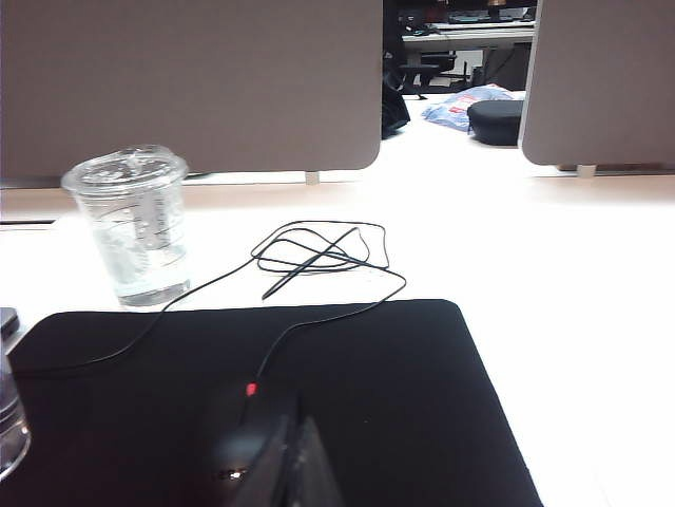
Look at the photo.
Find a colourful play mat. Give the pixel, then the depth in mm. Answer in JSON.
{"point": null, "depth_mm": null}
Give the pixel coordinates of a mouse mat. Answer in JSON.
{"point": [421, 401]}
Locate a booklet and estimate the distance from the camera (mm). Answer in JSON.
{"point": null, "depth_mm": null}
